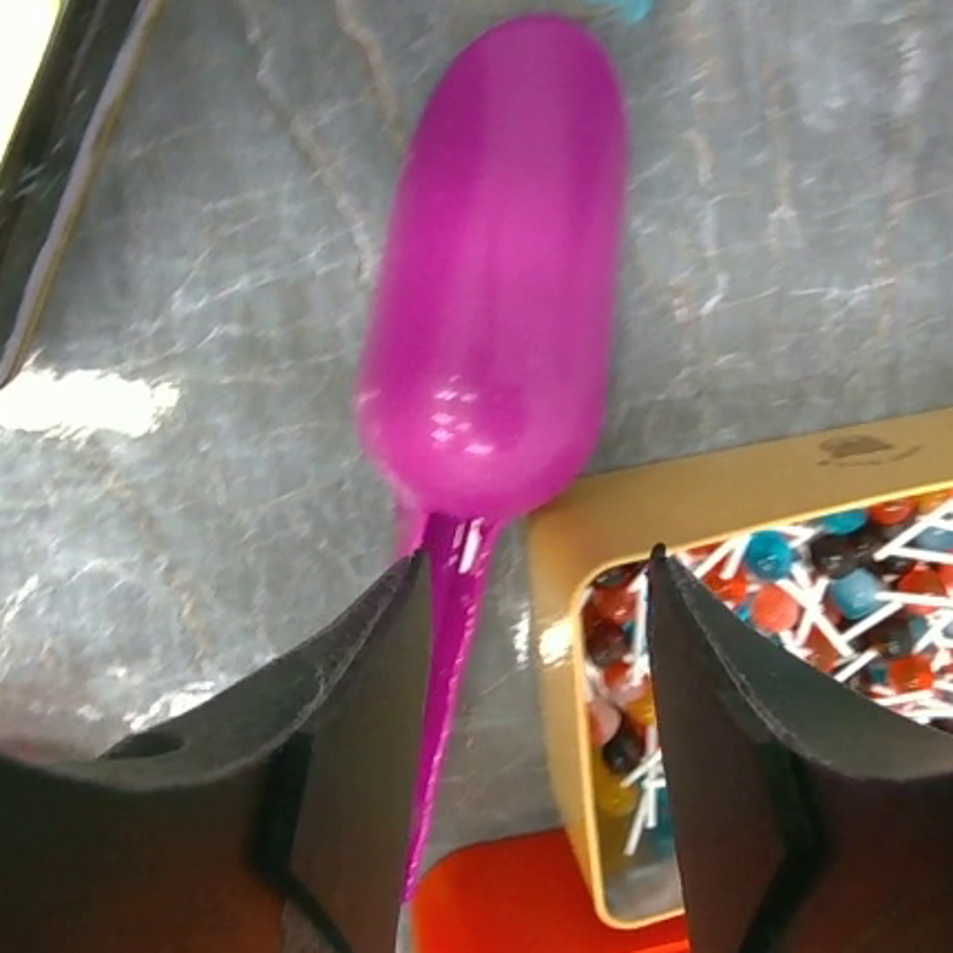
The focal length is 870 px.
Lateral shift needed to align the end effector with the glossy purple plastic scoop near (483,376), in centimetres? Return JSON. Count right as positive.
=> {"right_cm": -1.2}
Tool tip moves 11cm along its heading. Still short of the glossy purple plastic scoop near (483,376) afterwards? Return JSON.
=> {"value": false}
